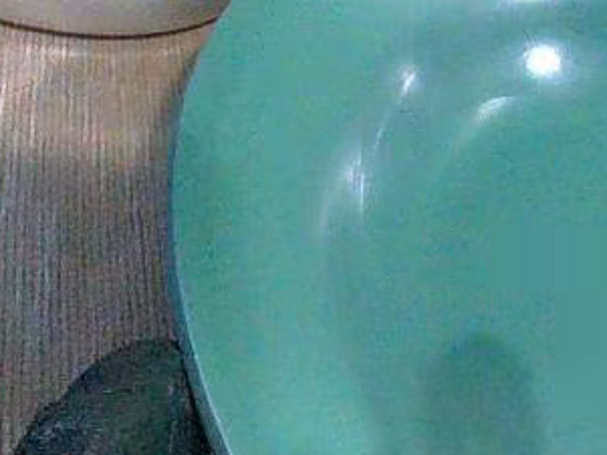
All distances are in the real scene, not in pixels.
| point (499, 147) distance from point (482, 335) | 4.5 centimeters. |
| point (499, 147) distance to camera | 16.3 centimeters. |
| point (29, 190) depth (from camera) | 14.7 centimeters. |
